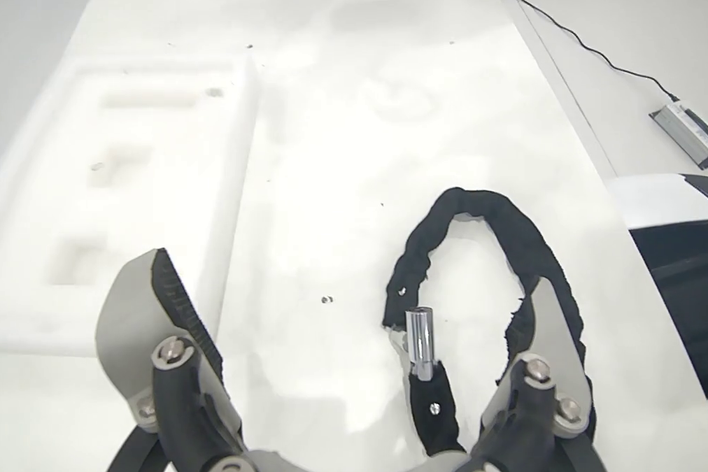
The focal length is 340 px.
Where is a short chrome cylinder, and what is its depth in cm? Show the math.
Location: (418, 333)
Edges: (417, 307), (425, 381)
Apparent size = √((425 − 417)² + (381 − 307)²) = 74 px
Actual size ≈ 5.0 cm
Distance from the camera = focal length × actual size ÷ apparent size = 340 × 5.0 ÷ 74 = 23.0 cm
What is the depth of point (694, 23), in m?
1.574
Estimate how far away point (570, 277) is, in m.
0.286
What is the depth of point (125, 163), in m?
0.288
